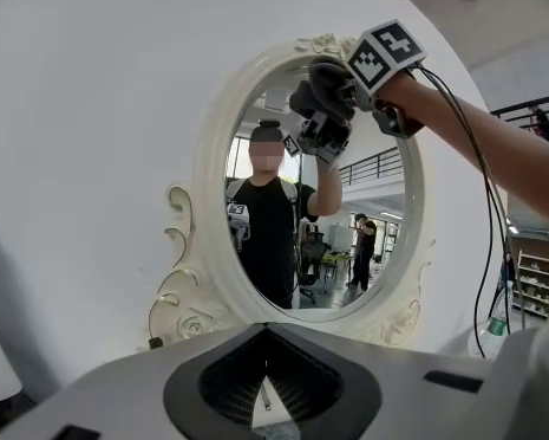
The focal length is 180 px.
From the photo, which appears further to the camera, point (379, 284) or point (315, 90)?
point (379, 284)

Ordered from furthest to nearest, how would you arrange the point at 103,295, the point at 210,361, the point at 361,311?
the point at 361,311, the point at 103,295, the point at 210,361

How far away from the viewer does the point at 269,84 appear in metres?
0.31

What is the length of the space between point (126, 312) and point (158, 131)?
0.33m

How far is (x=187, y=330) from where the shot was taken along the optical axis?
240 millimetres

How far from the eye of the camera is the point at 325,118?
386 millimetres

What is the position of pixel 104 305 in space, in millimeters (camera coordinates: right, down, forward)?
(-322, 155, 231)

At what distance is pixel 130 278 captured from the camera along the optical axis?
24.5 centimetres

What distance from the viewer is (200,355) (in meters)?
0.06

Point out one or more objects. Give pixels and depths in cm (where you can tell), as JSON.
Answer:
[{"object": "mirror", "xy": [289, 224]}, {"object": "cloth", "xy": [319, 98], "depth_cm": 31.6}]

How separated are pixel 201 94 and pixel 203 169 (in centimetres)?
13.9

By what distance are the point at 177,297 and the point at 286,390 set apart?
243 millimetres

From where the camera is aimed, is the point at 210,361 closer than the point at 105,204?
Yes

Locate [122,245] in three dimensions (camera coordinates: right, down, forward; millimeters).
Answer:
(-259, 38, 243)

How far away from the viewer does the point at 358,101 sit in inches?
9.81

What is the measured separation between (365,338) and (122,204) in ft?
1.90

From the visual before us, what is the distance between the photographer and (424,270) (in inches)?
15.21

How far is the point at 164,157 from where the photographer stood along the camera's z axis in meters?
0.25
